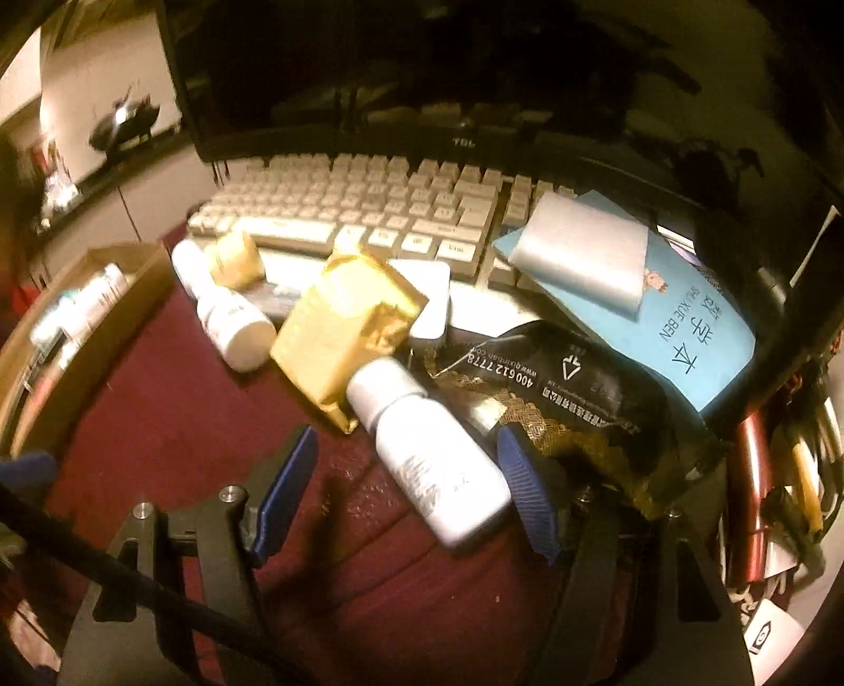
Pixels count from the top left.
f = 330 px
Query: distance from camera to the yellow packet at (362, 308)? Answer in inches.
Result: 5.4 inches
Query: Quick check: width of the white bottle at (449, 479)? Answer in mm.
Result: 31 millimetres
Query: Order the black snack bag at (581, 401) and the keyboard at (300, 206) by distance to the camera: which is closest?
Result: The black snack bag
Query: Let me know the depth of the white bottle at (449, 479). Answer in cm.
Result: 10.2 centimetres
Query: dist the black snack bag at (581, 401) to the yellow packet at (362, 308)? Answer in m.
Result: 0.095 metres
